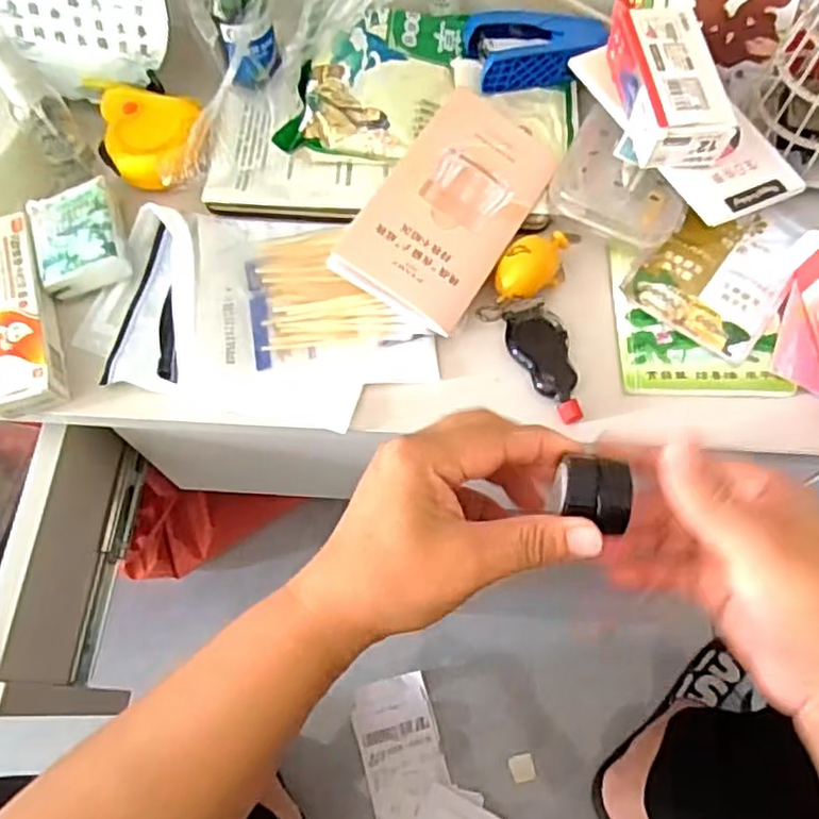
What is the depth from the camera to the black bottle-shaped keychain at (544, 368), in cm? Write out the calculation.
Opposite edges: (535, 304), (564, 423)
True size across the line of sight ≈ 7.6 cm
Size in pixels = √((564 - 535)² + (423 - 304)²) = 122 px
Focal length ≈ 700 px
Distance = focal length · true size / size in pixels = 700 · 7.6 / 122 = 43.6 cm
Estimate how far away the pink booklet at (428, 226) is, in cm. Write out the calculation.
Opposite edges: (501, 110), (378, 299)
True size across the line of sight ≈ 14.5 cm
Size in pixels = √((501 - 378)² + (299 - 110)²) = 225 px
Distance = focal length · true size / size in pixels = 700 · 14.5 / 225 = 45.1 cm
